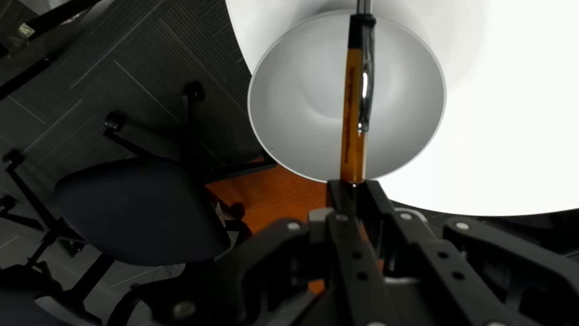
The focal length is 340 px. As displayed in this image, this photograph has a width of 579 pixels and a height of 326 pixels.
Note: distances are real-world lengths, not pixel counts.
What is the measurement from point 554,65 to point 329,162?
0.231m

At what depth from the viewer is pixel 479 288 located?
0.083 meters

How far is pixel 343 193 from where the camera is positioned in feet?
0.493

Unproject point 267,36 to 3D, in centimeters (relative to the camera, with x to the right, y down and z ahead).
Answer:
(-2.1, -12.3, 33.2)

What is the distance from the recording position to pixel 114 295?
2.287 metres

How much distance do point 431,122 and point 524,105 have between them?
126 mm

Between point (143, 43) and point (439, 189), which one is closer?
point (439, 189)

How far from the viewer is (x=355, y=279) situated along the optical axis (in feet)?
0.286

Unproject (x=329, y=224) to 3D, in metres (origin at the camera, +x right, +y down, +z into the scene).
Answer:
(0.014, 0.022, 0.123)

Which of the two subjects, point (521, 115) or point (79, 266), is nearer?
point (521, 115)

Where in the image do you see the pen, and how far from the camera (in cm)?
(354, 108), 15.5 cm

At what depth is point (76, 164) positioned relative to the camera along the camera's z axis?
1544 millimetres

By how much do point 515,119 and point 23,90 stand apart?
1578 millimetres

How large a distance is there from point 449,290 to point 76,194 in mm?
1095

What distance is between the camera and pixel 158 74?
3.883 ft

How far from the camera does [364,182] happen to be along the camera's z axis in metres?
0.164

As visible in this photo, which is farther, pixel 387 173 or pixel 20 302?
pixel 20 302

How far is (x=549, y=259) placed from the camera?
102 mm
